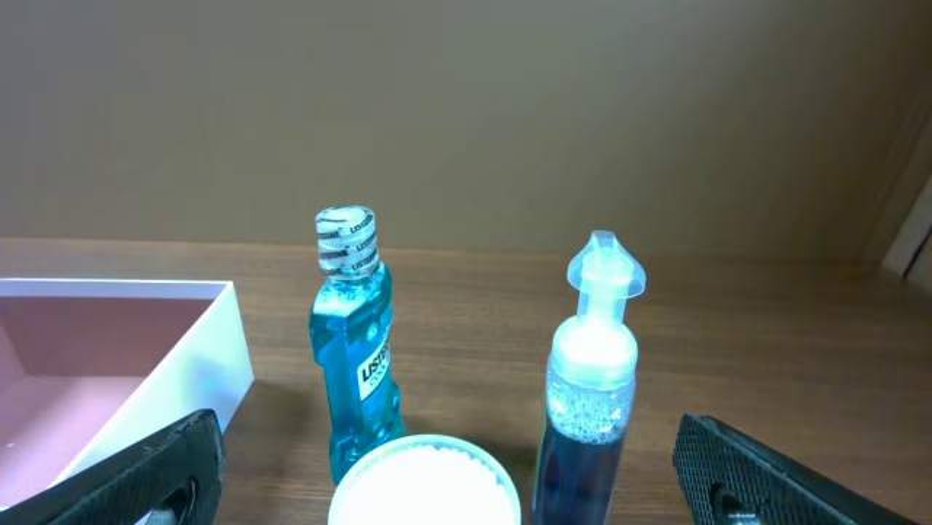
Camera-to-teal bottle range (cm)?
around 24.4 cm
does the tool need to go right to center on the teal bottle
no
